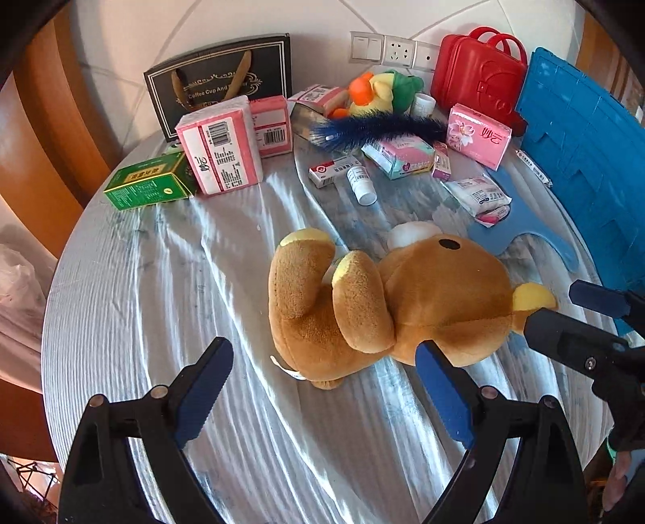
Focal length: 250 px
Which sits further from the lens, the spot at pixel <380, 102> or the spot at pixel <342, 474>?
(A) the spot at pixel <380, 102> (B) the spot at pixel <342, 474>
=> (A)
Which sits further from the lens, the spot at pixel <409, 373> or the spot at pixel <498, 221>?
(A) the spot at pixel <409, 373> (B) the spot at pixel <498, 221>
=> (B)
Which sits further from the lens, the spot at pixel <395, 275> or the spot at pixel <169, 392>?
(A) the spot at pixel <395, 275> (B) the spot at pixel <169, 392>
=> (A)
